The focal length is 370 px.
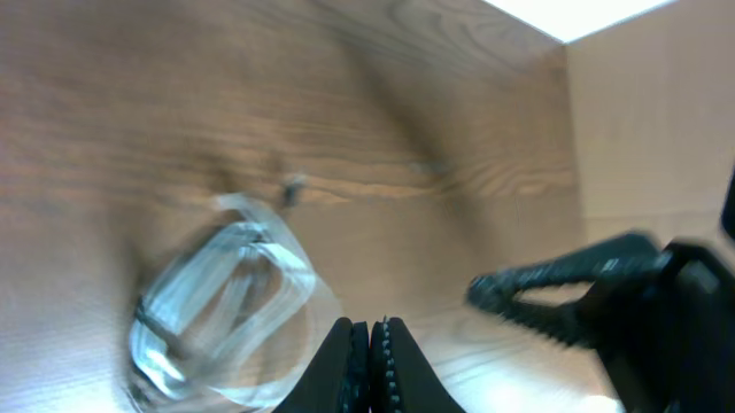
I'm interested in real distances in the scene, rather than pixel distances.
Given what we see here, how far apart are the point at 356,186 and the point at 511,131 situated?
0.38 metres

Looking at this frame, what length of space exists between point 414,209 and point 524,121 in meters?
0.36

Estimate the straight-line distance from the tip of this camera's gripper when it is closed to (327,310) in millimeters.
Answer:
330

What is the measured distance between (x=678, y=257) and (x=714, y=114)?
2.444 ft

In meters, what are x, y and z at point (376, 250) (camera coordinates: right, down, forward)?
(0.007, 0.054, 0.462)

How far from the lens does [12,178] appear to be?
0.26m

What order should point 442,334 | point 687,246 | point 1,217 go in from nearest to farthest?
point 687,246 → point 1,217 → point 442,334

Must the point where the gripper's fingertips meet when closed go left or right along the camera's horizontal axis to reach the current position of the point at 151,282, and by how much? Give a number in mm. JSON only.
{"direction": "left", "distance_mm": 182}

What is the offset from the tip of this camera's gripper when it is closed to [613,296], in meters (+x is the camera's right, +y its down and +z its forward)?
(0.110, 0.006, 0.070)

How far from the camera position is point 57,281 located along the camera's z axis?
0.889 feet

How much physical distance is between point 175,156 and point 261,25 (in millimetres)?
168

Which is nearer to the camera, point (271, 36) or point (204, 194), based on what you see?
point (204, 194)

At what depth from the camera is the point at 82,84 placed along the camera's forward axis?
289mm

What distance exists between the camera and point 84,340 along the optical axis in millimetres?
278

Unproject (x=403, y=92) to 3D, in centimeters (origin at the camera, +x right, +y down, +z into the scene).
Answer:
(4.6, -15.8, 51.3)

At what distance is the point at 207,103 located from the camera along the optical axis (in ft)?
1.14

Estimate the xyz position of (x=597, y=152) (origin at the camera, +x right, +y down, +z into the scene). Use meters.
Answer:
(0.505, -0.122, 0.823)

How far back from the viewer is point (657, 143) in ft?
2.44

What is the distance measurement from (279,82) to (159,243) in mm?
202

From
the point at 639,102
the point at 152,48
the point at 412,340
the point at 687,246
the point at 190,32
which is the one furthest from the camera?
the point at 639,102

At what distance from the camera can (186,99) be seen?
1.106 feet

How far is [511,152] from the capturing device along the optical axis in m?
0.68

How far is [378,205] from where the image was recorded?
47.0cm

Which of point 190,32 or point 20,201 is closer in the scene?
point 20,201

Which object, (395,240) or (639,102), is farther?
(639,102)

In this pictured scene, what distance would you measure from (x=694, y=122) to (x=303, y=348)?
2.667 ft

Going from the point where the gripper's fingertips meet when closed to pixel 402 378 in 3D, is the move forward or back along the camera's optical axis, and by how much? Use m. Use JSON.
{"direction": "back", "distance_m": 0.031}
